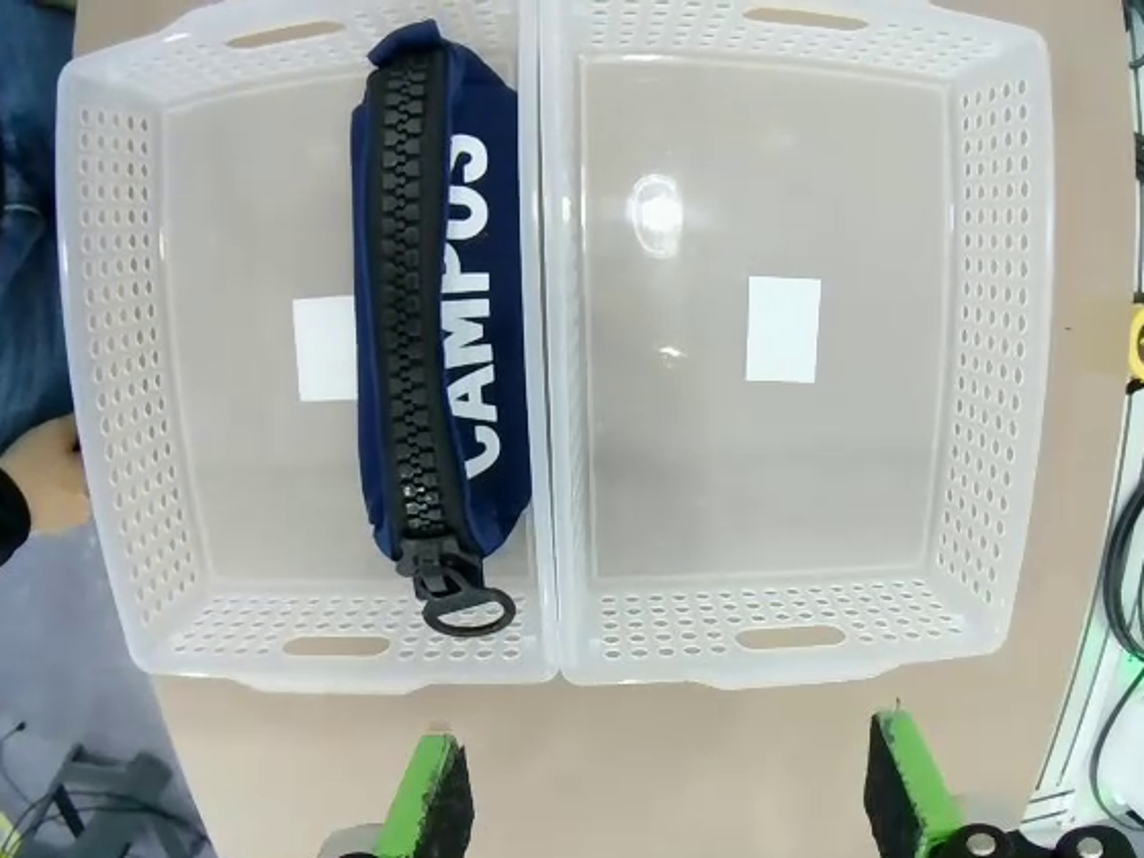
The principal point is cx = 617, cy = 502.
<question>pos of the navy pouch relative to cam, x right, y down, z forward, in centimetres</question>
<answer>(-6.4, -13.2, 23.4)</answer>
<question>Express the location of the small white label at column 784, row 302 relative to the camera as a 3D vector in centimetres, with the axes being x right, y down, z forward.</question>
<answer>(8.0, -9.5, 33.8)</answer>
